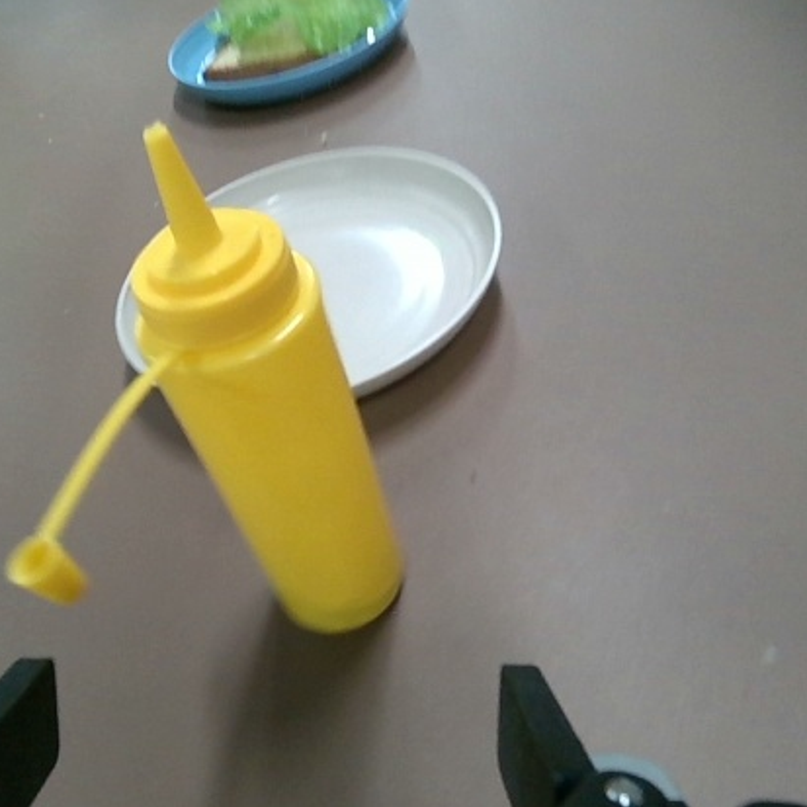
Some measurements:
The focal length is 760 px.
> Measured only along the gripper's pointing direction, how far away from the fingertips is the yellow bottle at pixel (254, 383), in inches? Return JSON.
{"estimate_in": 0.8}
